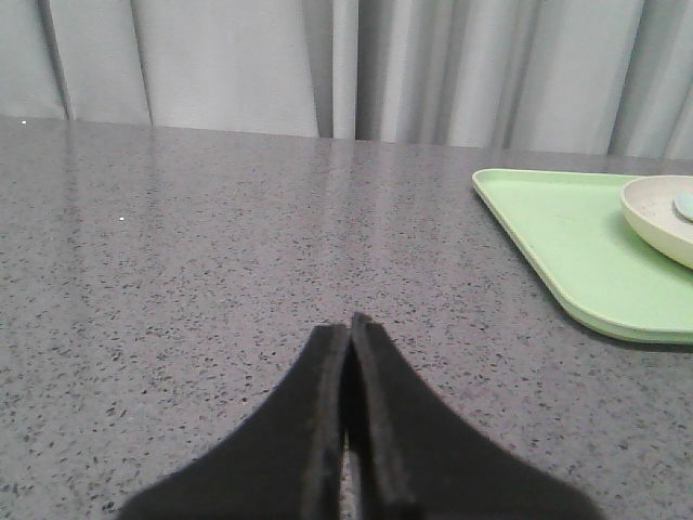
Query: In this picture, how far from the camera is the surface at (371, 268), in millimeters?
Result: about 334 mm
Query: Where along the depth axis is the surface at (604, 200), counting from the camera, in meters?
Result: about 0.476 m
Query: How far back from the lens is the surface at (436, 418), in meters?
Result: about 0.078 m
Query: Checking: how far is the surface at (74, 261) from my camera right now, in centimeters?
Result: about 31.8 cm
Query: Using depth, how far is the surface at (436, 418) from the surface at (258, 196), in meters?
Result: about 0.373 m
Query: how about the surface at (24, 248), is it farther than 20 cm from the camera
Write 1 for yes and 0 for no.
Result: 1
